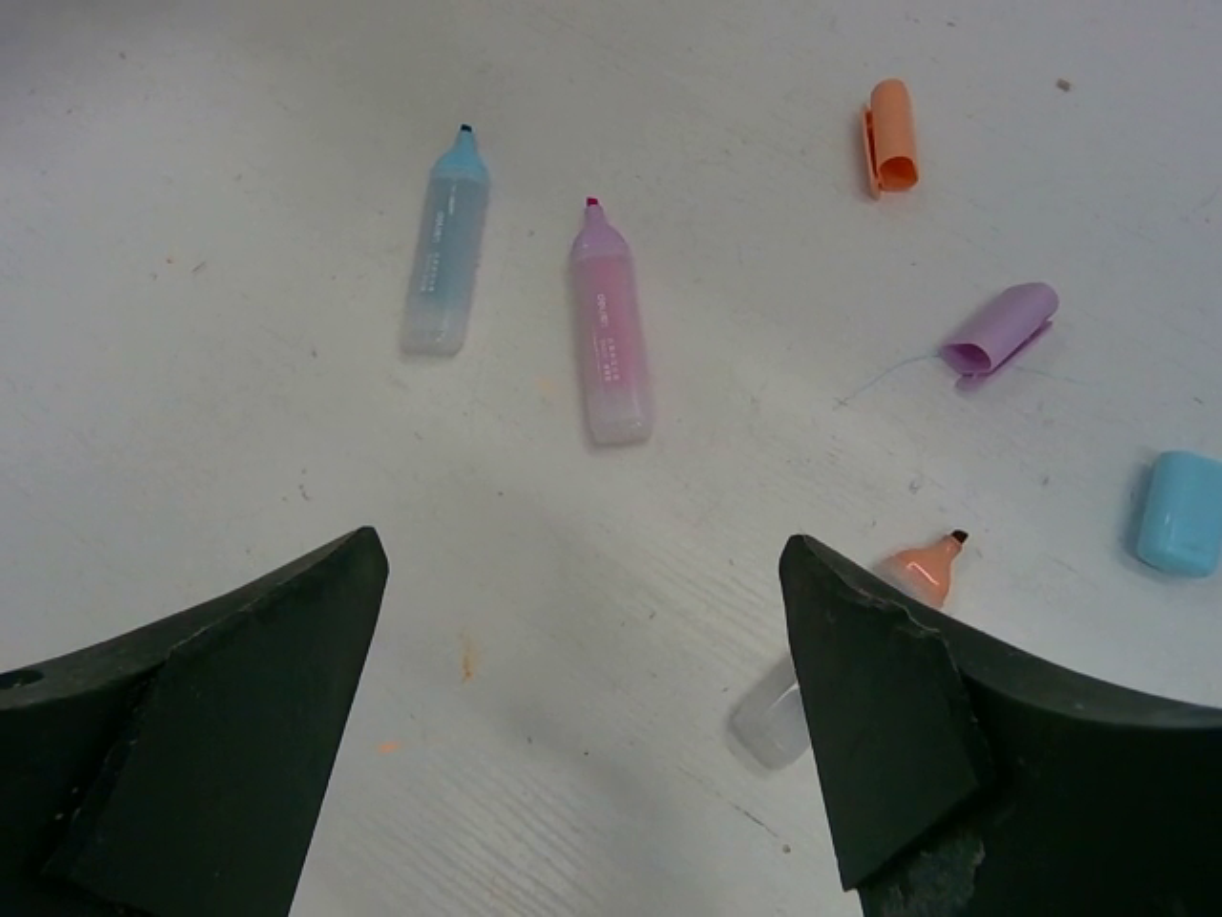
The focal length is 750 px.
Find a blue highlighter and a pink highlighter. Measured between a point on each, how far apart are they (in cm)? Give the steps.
Blue highlighter: at (443, 237), depth: about 29.6 cm
Pink highlighter: at (606, 325), depth: about 28.3 cm
Difference across the image: about 7.5 cm
Depth difference = 29.6 - 28.3 = 1.3 cm
Distance = sqrt(difference across the image^2 + depth difference^2) = sqrt(7.5^2 + 1.3^2) = 7.6 cm
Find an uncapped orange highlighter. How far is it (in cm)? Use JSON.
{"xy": [917, 570], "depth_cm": 25.6}
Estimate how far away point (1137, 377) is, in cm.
28.0
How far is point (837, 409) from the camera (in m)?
0.281
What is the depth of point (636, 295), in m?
0.294
